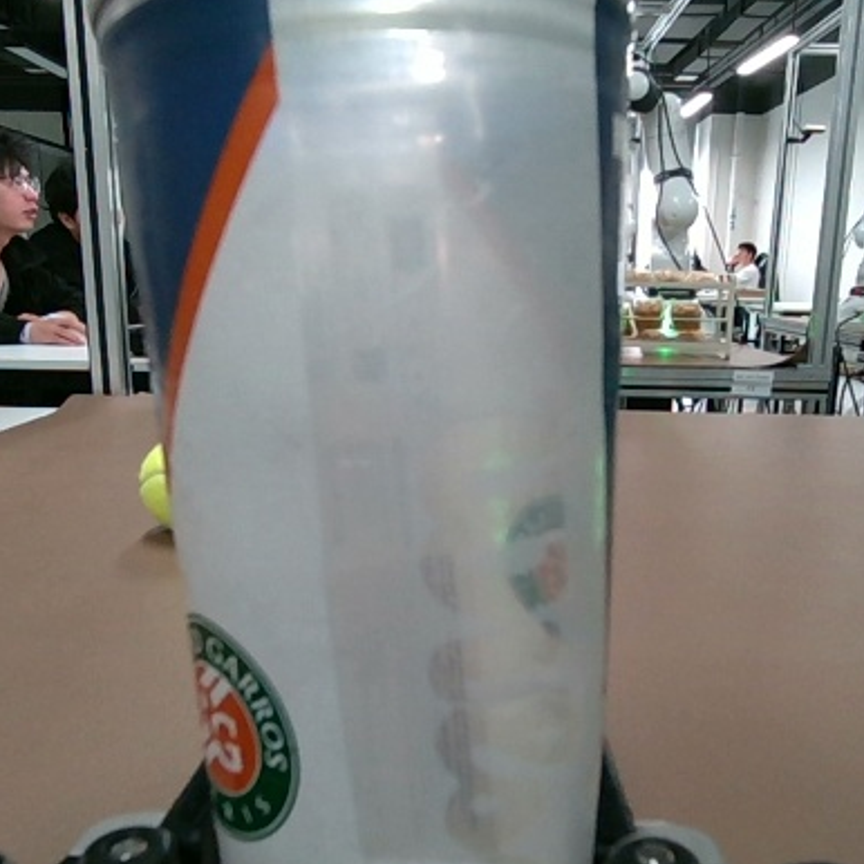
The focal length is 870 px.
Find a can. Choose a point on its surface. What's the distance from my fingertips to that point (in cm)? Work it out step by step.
Where the fingertips would meet: at (413, 808), depth ≈ 16.4 cm
Can: at (368, 124), depth ≈ 8.9 cm
Forward = object depth − fingertip depth = 8.9 − 16.4 = -7.5 cm
Right of the fingertips ≈ 0.0 cm
Down from the fingertips ≈ -9.9 cm
Straight-line distance = √(forward² + right² + down²) = √((-7.5)² + 0.0² + (-9.9)²) = 12.4 cm
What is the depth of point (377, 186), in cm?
9.1
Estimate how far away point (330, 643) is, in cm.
10.3
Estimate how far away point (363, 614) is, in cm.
10.2
